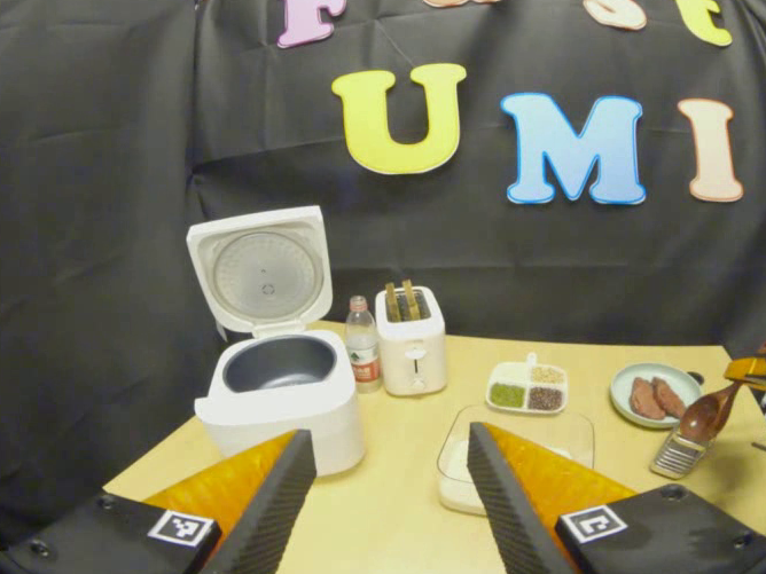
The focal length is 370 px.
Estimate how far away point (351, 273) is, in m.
1.062
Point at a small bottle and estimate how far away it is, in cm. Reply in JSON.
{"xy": [364, 348], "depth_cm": 72.6}
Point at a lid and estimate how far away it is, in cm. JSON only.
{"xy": [262, 259], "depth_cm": 65.0}
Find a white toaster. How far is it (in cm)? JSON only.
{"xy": [414, 339], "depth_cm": 67.8}
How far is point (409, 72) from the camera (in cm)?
83.3
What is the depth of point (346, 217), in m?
1.014
